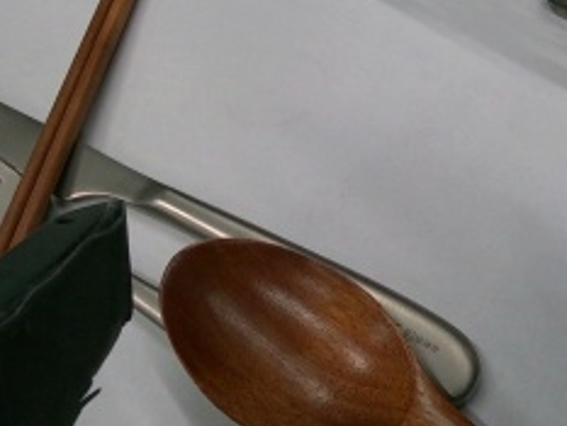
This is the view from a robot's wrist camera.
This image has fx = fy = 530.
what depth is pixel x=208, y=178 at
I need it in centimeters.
17.9 centimeters.
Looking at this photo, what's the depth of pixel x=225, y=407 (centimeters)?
12.1 centimeters.
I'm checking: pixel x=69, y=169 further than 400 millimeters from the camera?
No.
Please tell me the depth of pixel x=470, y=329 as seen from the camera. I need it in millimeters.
135 millimeters.
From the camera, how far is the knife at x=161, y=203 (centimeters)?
17.1 centimeters.
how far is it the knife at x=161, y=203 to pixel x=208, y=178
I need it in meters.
0.018 meters.
